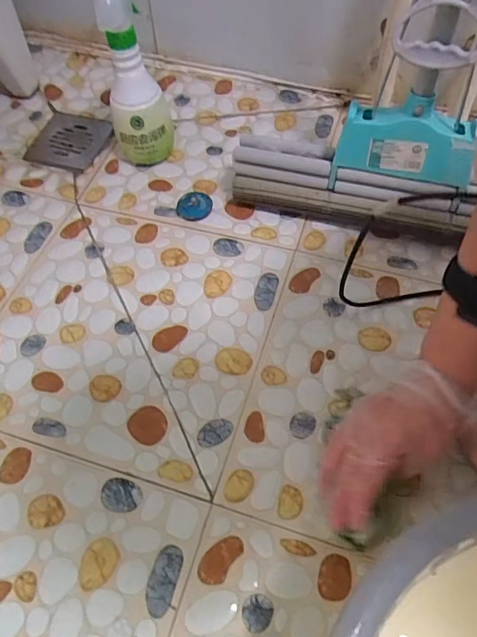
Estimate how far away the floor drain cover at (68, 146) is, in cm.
67.8
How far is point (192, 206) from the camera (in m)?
0.582
